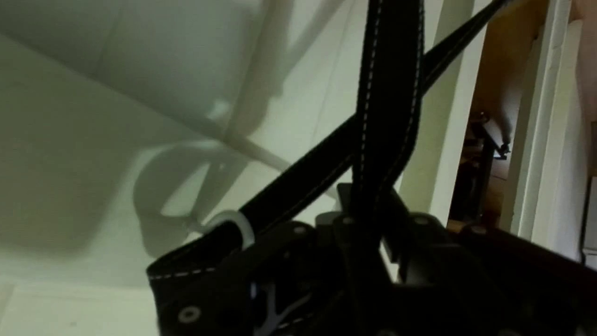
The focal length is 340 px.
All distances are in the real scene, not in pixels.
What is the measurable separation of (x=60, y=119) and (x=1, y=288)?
0.082 m

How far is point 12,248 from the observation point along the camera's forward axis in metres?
0.140

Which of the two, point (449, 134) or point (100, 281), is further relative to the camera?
point (449, 134)

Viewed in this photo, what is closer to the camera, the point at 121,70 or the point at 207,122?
the point at 121,70

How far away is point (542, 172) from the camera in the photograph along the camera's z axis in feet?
3.969

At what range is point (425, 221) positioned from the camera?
12.7cm

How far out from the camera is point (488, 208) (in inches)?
113.90

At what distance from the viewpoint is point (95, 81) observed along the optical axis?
15.7cm

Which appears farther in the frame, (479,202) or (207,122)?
(479,202)

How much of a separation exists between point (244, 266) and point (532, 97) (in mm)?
1521

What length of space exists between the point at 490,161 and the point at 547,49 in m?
1.533

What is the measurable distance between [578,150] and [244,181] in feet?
8.179

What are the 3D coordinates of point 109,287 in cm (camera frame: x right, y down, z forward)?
(-9.2, 5.9, 16.8)

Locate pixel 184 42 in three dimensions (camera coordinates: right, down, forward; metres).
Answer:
(-0.068, -0.075, 0.206)

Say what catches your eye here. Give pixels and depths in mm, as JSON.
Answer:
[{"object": "pale wall hook", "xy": [240, 224], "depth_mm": 169}, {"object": "strap", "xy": [390, 79], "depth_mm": 132}]

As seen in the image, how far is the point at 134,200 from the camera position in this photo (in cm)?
17.3

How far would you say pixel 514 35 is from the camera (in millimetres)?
1604

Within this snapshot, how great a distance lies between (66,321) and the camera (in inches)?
6.88
